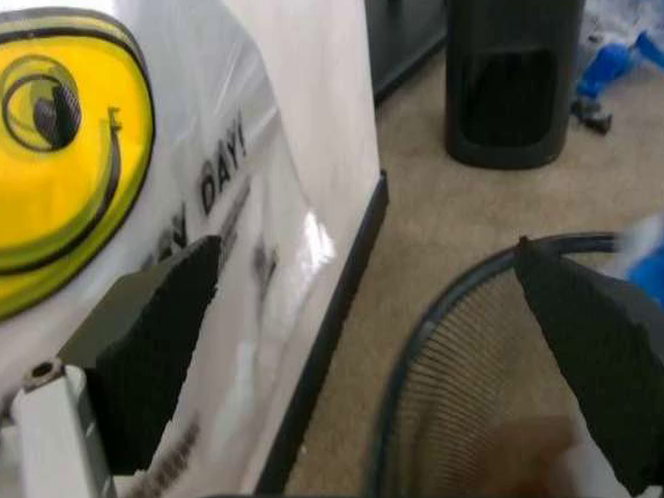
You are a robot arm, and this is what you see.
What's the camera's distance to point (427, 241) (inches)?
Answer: Approximately 24.3 inches.
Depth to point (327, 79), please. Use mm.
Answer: Its depth is about 443 millimetres.
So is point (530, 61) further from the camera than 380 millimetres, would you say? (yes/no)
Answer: Yes
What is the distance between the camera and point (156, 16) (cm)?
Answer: Its depth is about 16.6 centimetres.
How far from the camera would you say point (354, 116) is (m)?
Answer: Estimated at 0.529 metres.
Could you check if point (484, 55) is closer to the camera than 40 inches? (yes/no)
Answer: Yes
